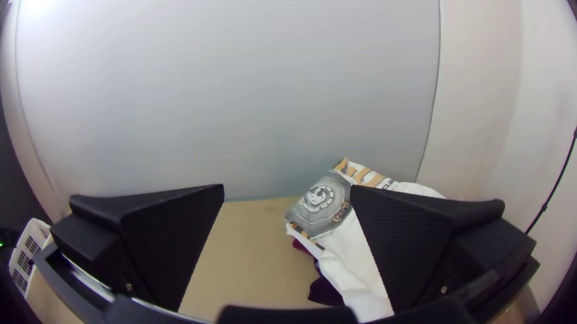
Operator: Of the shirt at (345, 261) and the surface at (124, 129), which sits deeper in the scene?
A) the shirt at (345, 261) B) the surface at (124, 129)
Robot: B
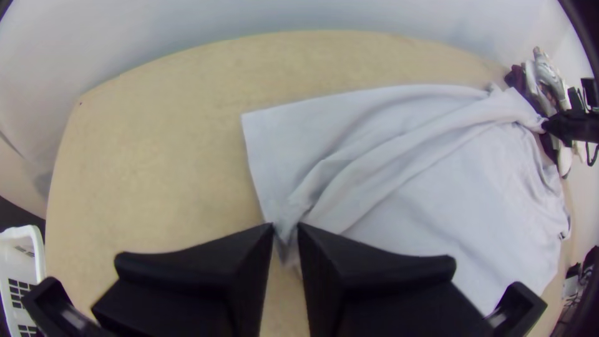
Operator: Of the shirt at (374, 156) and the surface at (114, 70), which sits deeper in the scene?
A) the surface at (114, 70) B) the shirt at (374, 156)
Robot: A
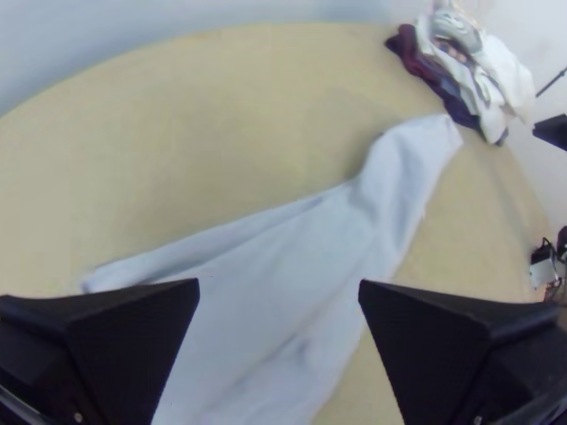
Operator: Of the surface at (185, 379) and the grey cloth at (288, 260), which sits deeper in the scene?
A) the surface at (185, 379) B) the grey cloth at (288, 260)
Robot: B
